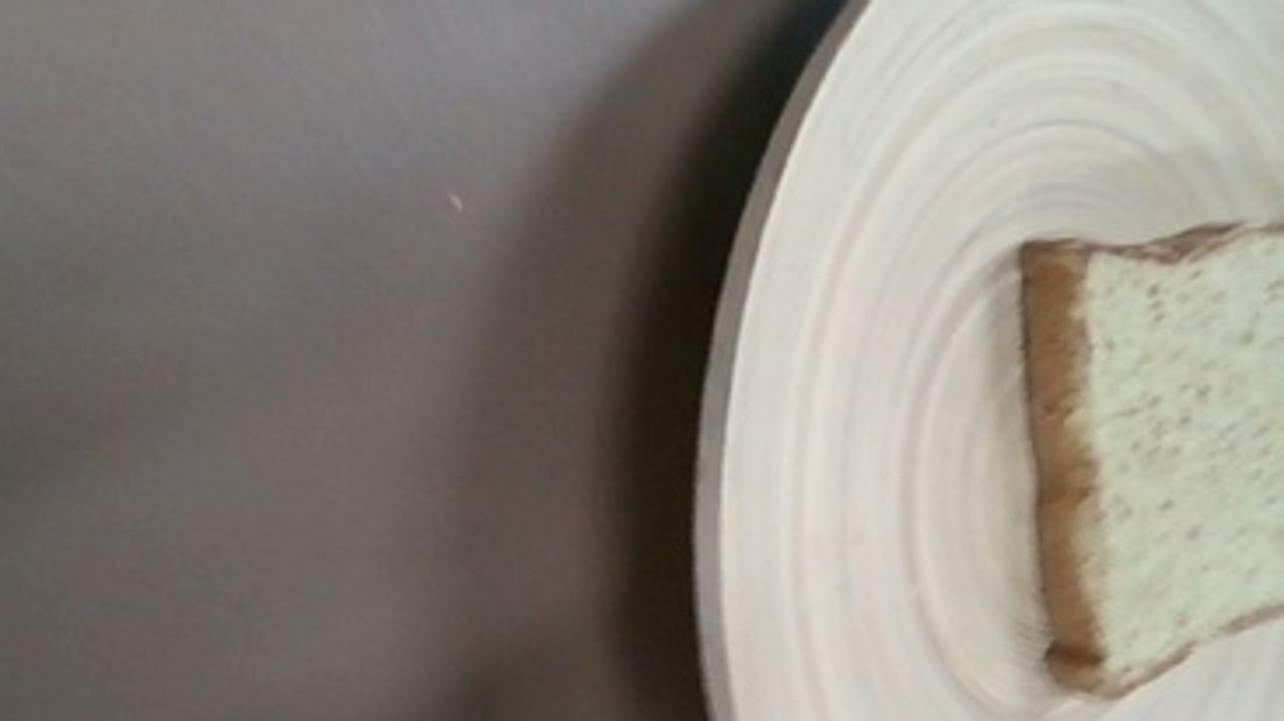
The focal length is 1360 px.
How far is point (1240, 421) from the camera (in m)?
0.372
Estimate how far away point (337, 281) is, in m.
0.236
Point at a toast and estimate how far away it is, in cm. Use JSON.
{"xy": [1229, 449], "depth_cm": 36.9}
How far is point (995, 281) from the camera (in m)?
0.335
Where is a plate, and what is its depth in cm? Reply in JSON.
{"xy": [886, 663], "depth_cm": 30.8}
